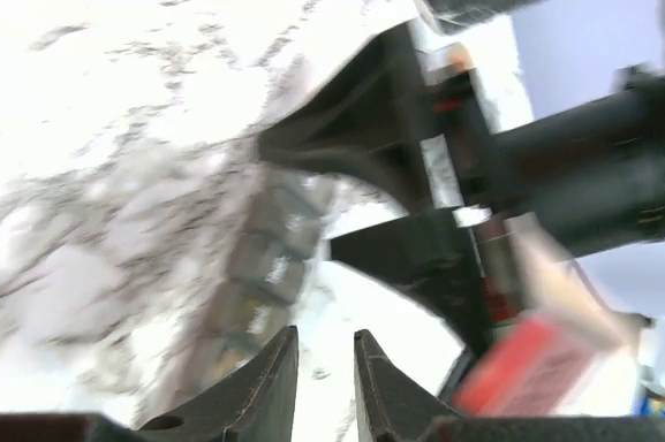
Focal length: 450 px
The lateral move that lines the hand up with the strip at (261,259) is 0.037 metres left.
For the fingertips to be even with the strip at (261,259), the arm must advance 0.078 metres.
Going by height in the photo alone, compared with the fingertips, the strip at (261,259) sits higher.
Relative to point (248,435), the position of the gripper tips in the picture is higher.
